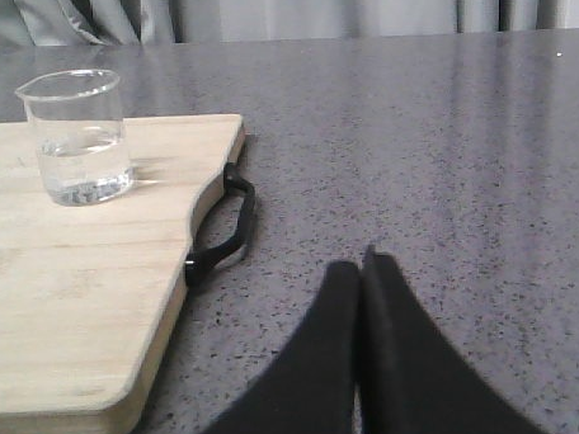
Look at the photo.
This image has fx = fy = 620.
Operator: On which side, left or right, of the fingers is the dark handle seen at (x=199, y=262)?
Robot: left
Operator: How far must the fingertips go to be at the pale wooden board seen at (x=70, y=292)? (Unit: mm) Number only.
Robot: 185
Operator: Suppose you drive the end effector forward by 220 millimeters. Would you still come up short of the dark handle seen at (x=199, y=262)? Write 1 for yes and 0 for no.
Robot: 0
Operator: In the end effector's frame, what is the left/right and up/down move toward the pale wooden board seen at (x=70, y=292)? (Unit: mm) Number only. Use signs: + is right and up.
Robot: -119, -78
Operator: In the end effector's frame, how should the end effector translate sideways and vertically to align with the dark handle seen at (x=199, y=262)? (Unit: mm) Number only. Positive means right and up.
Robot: -74, -83
